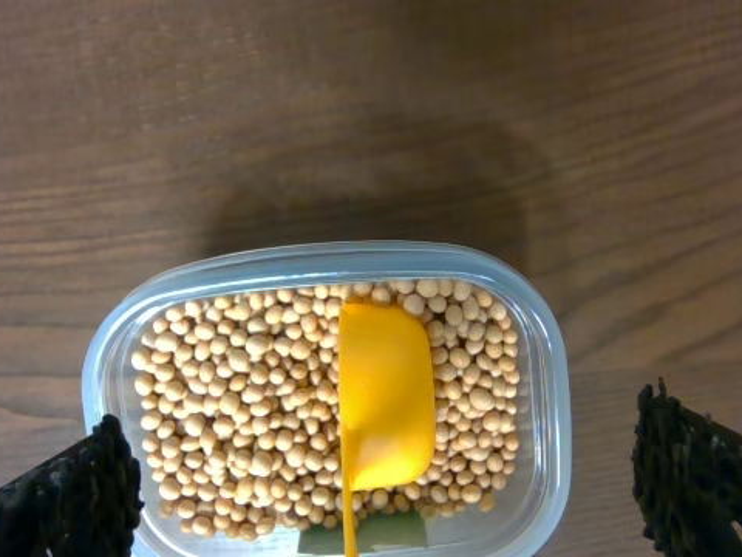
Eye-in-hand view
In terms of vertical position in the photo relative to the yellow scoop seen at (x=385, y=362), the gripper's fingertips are further down.
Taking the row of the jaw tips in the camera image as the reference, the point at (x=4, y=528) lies below it.
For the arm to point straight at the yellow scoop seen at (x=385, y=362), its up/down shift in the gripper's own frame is 2.4 centimetres down.
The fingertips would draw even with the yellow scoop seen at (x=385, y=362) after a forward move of 6.7 centimetres.
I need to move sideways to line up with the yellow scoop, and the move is 0.5 centimetres right.
